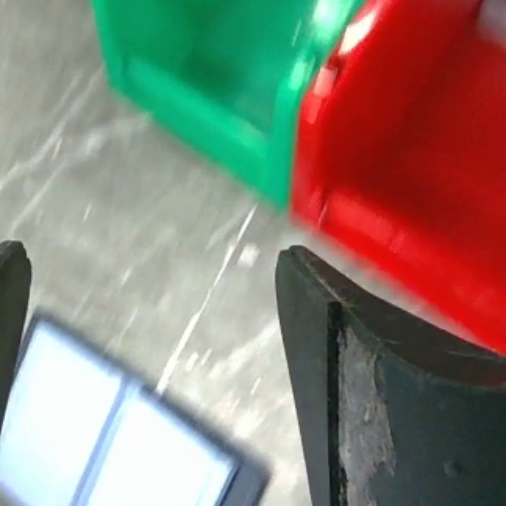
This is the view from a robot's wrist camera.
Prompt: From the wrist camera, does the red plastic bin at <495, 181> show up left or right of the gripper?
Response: right

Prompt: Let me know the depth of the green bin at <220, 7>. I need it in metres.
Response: 0.319 meters

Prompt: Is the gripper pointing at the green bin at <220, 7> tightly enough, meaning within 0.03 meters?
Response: no

